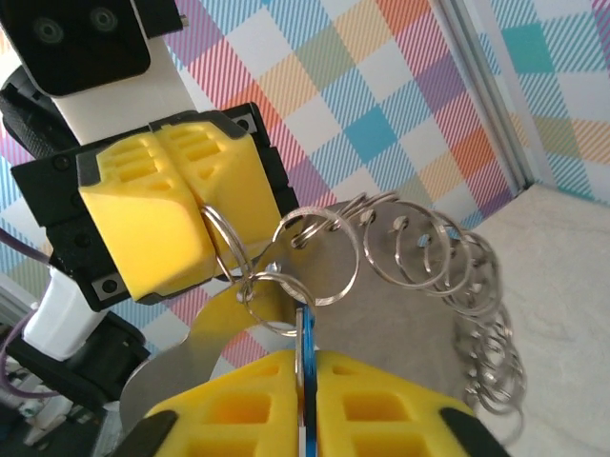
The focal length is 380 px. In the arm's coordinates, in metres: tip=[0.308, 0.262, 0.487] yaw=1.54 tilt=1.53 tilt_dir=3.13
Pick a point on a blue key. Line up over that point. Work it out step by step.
Blue key: pixel (305, 333)
Going straight down, the gripper lands: below the picture
Offset right in the picture: about 0.008 m
Offset up in the picture: about -0.003 m
Picture right, in the arm's axes = (cos(yaw), sin(yaw)) = (cos(1.54), sin(1.54)) = (0.031, 1.000)
Picture up, in the arm's axes = (-sin(yaw), cos(yaw)) = (-1.000, 0.031)
Move = offset right * picture right + offset up * picture up = 0.008 * (0.031, 1.000) + (-0.003) * (-1.000, 0.031) = (0.003, 0.008) m
New position = tip + move = (0.308, 0.262) + (0.003, 0.008) = (0.311, 0.270) m
Distance to move = sqrt(0.003^2 + 0.008^2) = 0.009 m
Lined up already (within 0.02 m)? 0.009 < 0.02, so yes
